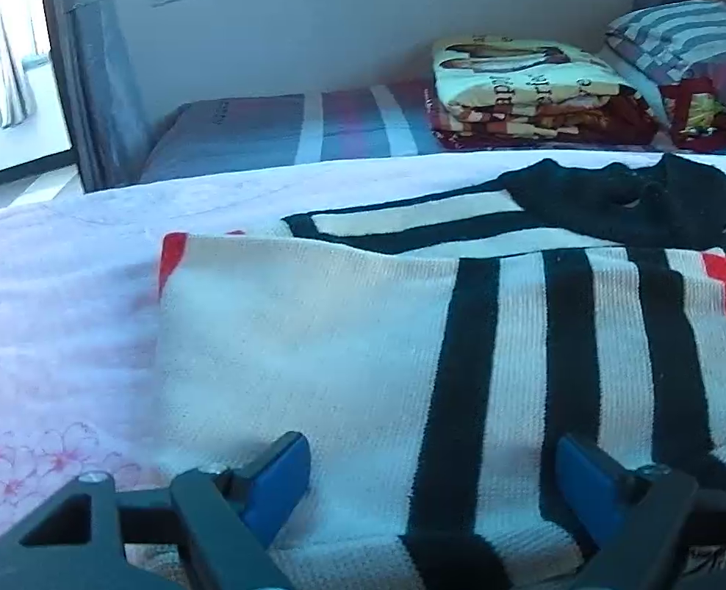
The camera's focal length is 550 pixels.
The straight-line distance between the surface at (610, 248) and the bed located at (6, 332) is 300mm.
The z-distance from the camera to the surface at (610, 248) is 229mm.
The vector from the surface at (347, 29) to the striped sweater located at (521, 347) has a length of 1596mm.
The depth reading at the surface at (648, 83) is 1230mm.
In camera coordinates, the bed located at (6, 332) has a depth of 239mm.
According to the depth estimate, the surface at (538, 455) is 154mm from the camera.
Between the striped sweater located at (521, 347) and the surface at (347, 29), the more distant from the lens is the surface at (347, 29).
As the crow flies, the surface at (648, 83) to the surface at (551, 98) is 422mm.
